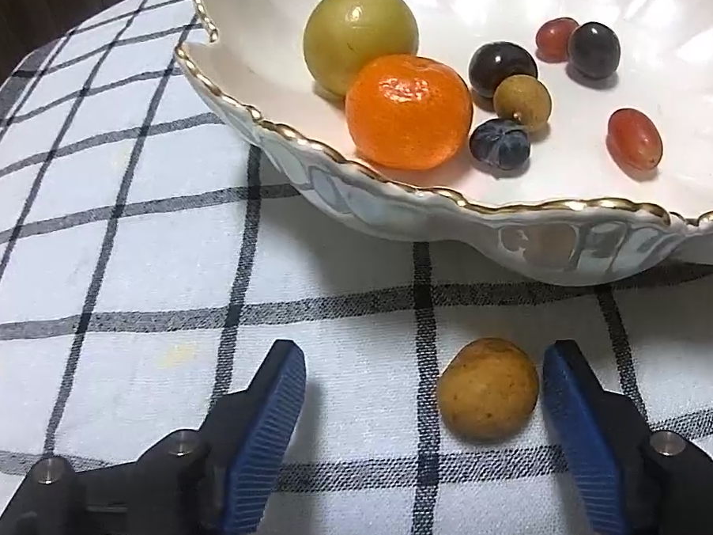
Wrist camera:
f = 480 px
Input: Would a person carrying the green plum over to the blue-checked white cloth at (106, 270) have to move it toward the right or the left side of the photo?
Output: left
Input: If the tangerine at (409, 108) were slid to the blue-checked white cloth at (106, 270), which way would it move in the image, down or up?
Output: down
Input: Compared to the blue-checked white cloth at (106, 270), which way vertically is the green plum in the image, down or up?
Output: up
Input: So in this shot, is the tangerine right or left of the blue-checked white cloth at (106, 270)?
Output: right
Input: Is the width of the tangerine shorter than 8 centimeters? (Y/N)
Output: Y
